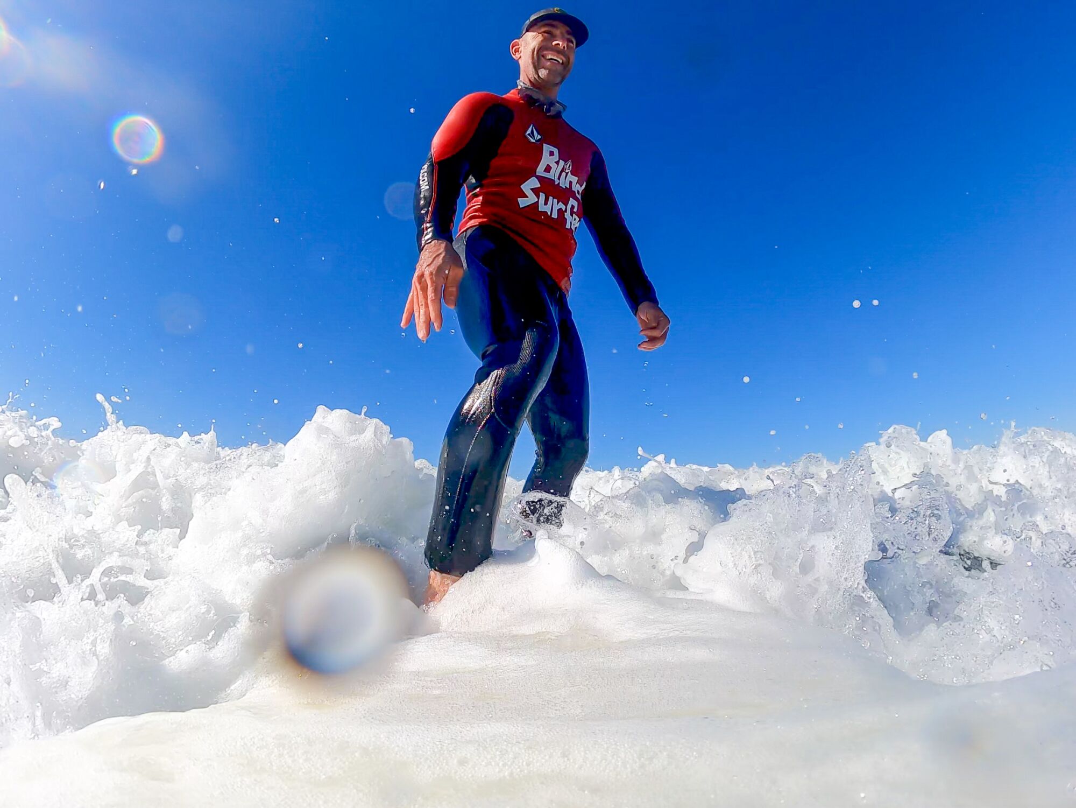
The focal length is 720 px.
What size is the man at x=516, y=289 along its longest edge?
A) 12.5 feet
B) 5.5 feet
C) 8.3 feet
B
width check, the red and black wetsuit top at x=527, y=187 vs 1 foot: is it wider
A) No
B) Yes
B
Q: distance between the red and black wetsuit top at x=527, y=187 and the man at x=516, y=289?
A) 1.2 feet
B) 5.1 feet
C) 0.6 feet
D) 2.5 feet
A
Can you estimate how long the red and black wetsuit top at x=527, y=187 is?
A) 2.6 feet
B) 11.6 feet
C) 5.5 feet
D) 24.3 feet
A
